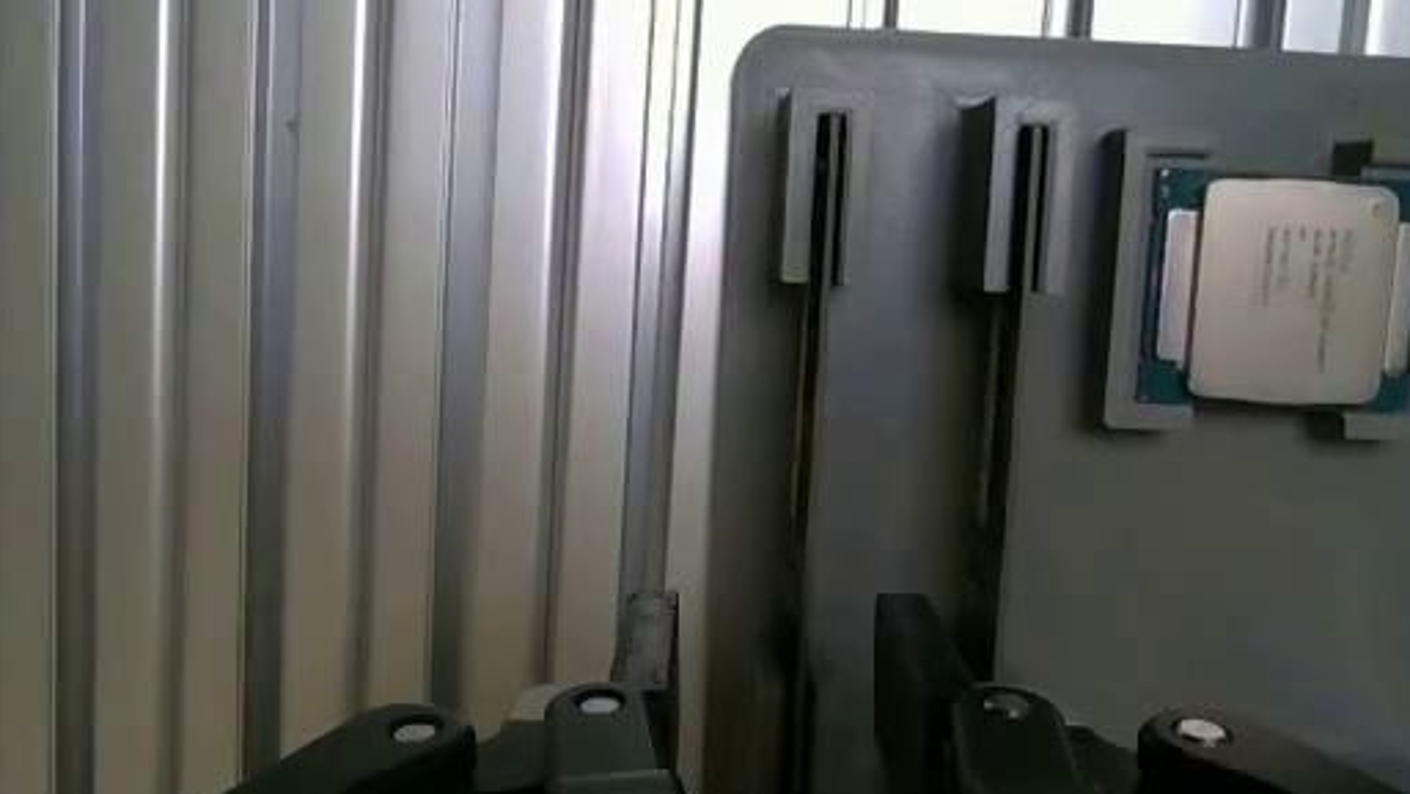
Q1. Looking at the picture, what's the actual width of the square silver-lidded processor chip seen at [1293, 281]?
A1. 4 cm

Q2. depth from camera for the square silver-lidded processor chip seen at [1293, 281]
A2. 20 cm

